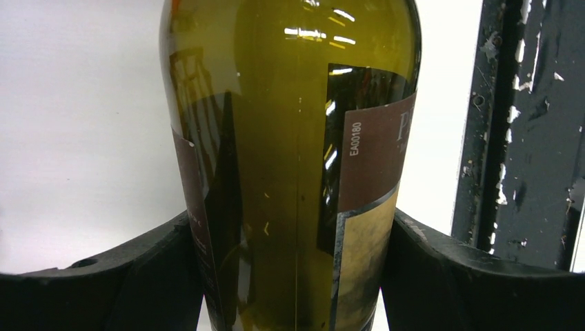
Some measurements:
the spot at pixel (221, 118) z distance from camera - 0.068 m
farthest of the spot at pixel (465, 306) and the spot at pixel (162, 121) - the spot at pixel (162, 121)
straight-line distance the spot at pixel (221, 118) to the spot at pixel (465, 306) - 0.068 m
camera-to-spot at pixel (372, 124) distance - 0.069 m
range the spot at pixel (119, 281) to the spot at pixel (372, 124) - 0.065 m
lens-to-spot at pixel (203, 54) distance - 0.065 m
the spot at pixel (119, 281) distance to camera - 0.063 m
distance between the spot at pixel (203, 54) and the spot at pixel (162, 121) - 0.136 m
